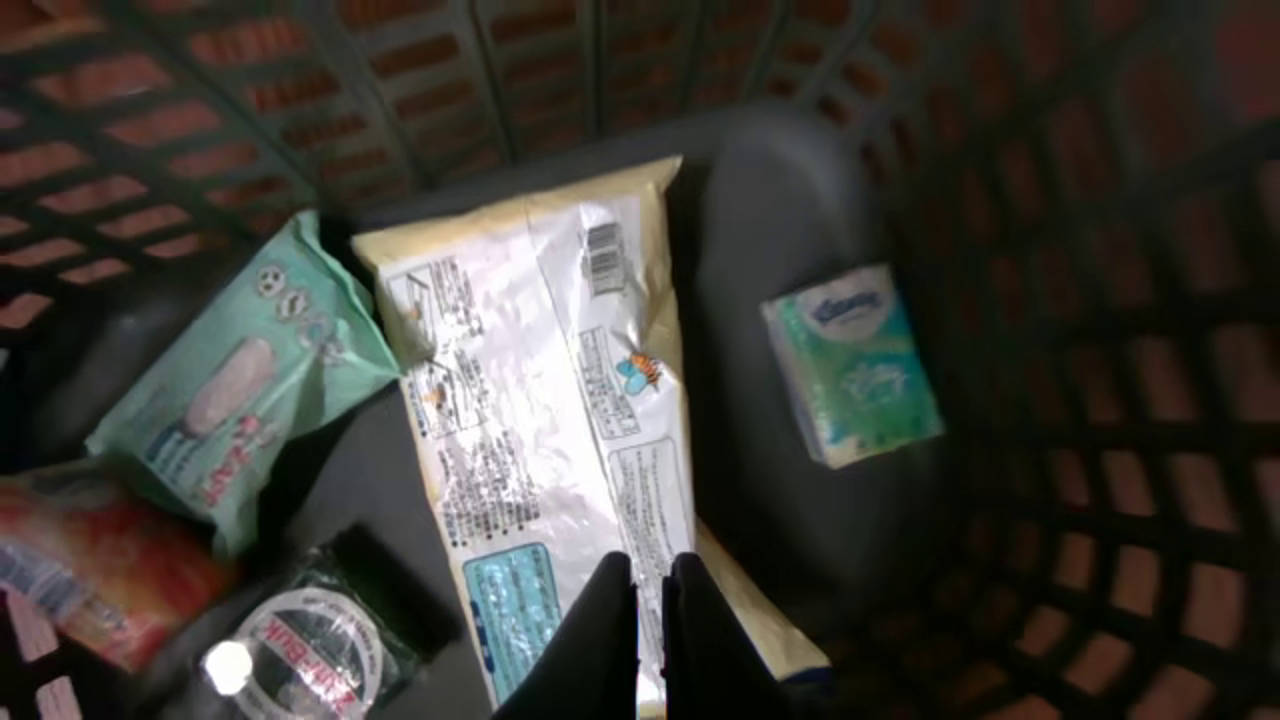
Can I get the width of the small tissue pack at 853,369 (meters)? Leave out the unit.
0.053

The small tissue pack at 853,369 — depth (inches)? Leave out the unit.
10.2

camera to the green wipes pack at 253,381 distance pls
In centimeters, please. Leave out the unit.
22.8

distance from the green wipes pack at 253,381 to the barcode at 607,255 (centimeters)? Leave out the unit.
13.3

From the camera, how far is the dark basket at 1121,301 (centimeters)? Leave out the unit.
18.5

